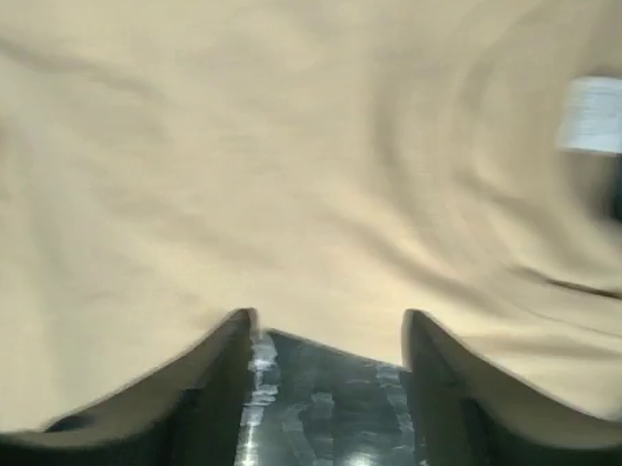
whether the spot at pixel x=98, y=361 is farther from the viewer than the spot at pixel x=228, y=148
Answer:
yes
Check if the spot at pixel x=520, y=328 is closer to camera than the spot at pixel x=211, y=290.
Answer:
yes
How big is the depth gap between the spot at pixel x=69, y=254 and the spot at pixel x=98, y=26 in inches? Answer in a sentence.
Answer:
My estimate is 2.5 inches.
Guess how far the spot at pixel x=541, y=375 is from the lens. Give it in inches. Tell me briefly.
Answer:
Depth: 10.9 inches.
